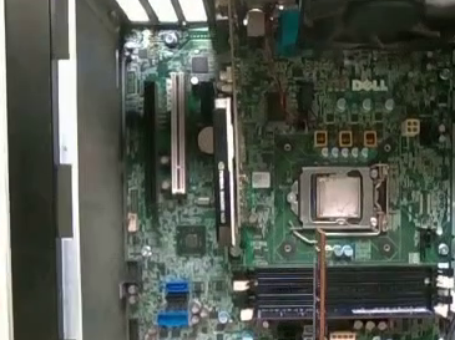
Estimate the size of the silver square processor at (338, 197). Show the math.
True size ~ 3.2 cm
Edge pixels: (338, 174), (338, 218)
Size in the image = 218 - 174 = 44 px
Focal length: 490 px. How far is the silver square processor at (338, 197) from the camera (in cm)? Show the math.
Depth = focal length * true size / size in the image = 490 * 3.2 / 44 = 35.6 cm
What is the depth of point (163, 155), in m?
0.356
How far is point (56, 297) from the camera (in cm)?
21.4
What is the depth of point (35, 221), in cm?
21.1
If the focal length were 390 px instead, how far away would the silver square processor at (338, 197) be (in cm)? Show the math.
Depth = focal length * true size / size in the image = 390 * 3.2 / 44 = 28.4 cm
